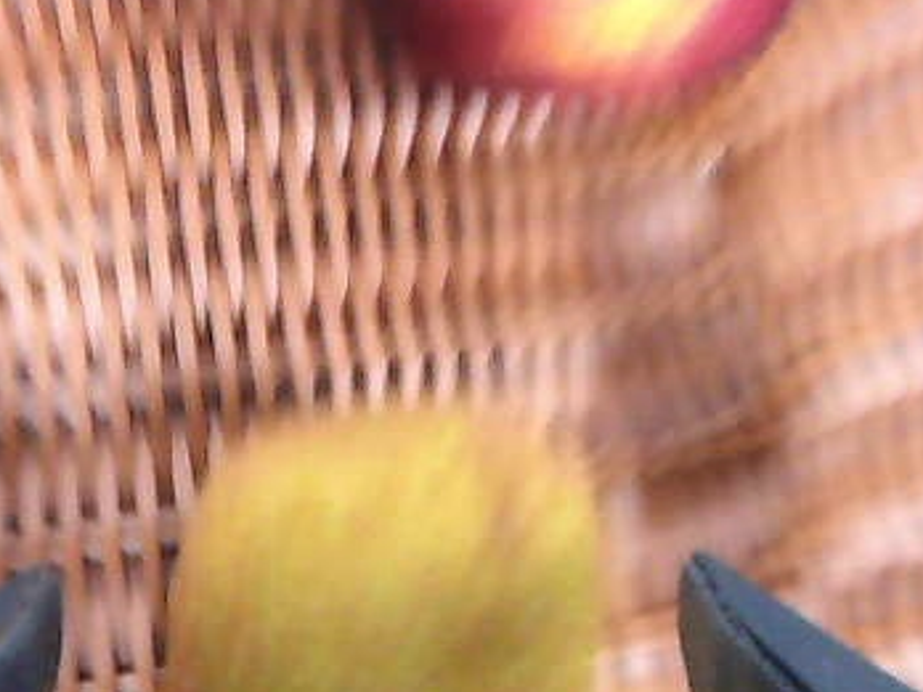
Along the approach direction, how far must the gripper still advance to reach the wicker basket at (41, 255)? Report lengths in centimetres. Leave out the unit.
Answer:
7
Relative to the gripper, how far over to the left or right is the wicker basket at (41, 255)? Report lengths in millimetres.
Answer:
52 left
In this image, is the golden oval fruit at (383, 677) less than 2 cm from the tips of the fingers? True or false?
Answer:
True.
